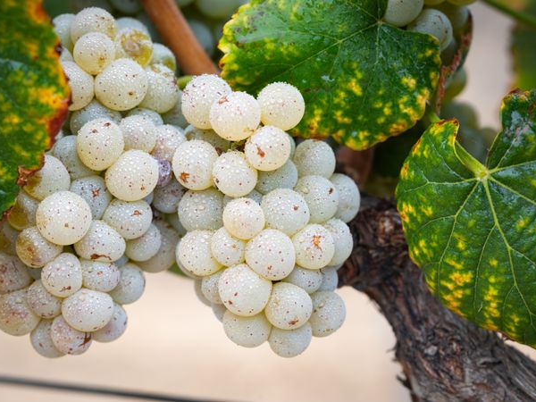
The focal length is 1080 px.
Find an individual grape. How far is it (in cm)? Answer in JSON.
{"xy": [63, 218], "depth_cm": 27.7}
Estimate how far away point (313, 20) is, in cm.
30.9
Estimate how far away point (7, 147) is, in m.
0.275
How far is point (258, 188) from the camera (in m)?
0.295
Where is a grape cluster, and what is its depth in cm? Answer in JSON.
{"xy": [93, 196], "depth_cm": 29.1}
